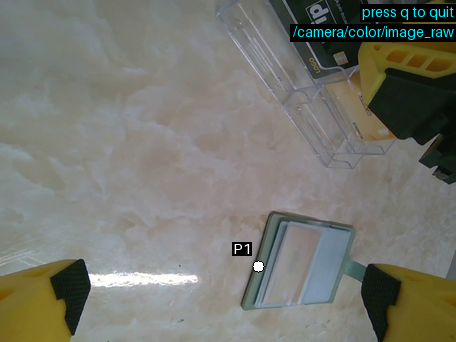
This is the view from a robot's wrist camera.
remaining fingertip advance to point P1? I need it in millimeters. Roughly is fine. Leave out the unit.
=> 142
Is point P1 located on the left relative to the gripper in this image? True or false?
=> false
